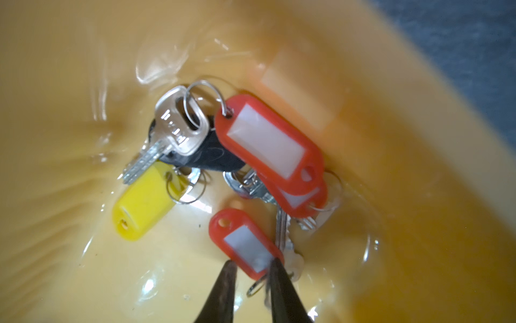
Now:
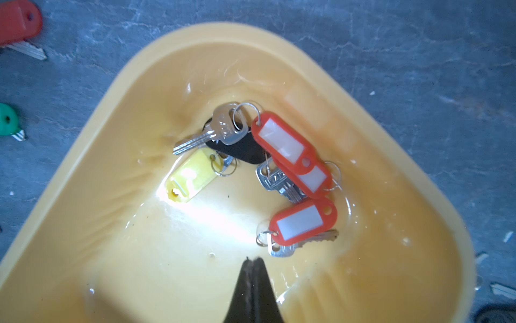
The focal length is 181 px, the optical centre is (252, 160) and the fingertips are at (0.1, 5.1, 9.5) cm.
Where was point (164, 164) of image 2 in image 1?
[102, 188]
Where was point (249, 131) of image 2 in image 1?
[212, 129]
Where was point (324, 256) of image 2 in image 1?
[335, 293]
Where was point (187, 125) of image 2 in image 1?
[122, 133]
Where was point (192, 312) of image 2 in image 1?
out of view
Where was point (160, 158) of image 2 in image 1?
[93, 183]
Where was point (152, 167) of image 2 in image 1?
[85, 196]
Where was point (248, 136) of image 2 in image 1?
[213, 137]
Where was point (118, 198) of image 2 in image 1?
[42, 243]
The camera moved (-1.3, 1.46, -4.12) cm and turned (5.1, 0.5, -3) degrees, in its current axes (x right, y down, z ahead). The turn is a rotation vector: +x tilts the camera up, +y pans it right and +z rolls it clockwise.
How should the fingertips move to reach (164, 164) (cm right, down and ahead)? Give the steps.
Same point in image 1: (102, 188)
Lens distortion: small
With the camera's turn undone = (102, 188) rotated by (-5.1, -0.5, 3) degrees = (95, 197)
Disparity in x = 95 − 164 = -69 px
Pixels from centre = 95 − 252 = -157 px
Depth = (focal length × move right − pixels from centre × move ahead) / disparity = (181 × (-1.3) − (-157) × (-4.12)) / (-69) = (-235.3 − 646.84) / (-69) = -882.14 / (-69) = 12.8 cm
Right of the camera = (x − centre x) × depth / focal length = (164 − 252) × 12.8 / 181 = -6.2 cm
Down from the camera = (y − centre y) × depth / focal length = (164 − 160) × 12.8 / 181 = 0.3 cm
From the fingertips = (right, down, depth) − fingertips = (-6.2, 0.3, 12.8) − (0.1, 5.1, 9.5) = (-6.3, -4.8, 3.3) cm
Between the fingers? no
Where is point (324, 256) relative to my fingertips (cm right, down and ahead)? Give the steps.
Same point in image 1: (335, 293)
Lens distortion: small
With the camera's turn undone = (335, 293) rotated by (-5.1, -0.5, 3) degrees = (331, 324)
Disparity in y = 324 − 256 = 68 px
Pixels from centre = 324 − 160 = 164 px
Depth = (focal length × move down − pixels from centre × move ahead) / disparity = (181 × 1.46 − 164 × (-4.12)) / 68 = (264.26 − (-675.68)) / 68 = 939.94 / 68 = 13.8 cm
Right of the camera ≈ 5.5 cm
Down from the camera ≈ 6.8 cm
From the fingertips = (right, down, depth) − fingertips = (5.5, 6.8, 13.8) − (0.1, 5.1, 9.5) = (5.4, 1.7, 4.3) cm
Between the fingers? no
